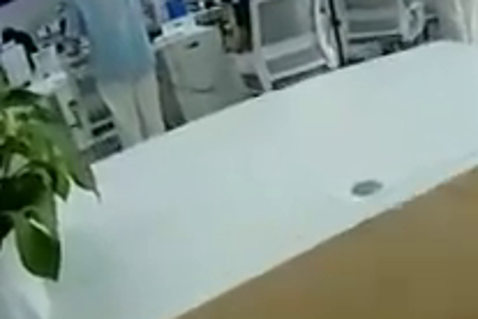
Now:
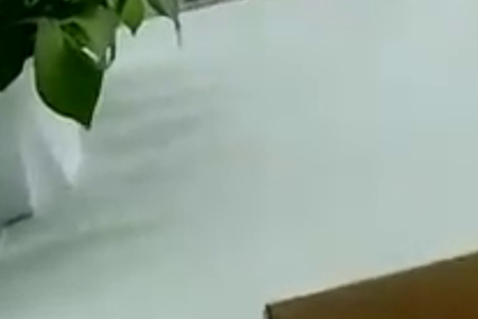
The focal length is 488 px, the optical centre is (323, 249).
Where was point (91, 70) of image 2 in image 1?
[52, 243]
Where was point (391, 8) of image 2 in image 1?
[270, 122]
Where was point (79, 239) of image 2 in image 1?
out of view
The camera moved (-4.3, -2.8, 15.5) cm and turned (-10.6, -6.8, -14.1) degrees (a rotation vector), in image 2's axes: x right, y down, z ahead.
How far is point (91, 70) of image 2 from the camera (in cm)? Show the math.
Match in image 1: (52, 243)
Lens distortion: too large to triangulate
Depth by eye: about 26.5 cm
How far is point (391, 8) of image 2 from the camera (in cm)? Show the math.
Match in image 1: (270, 122)
Lens distortion: too large to triangulate
Depth by eye: about 69.5 cm
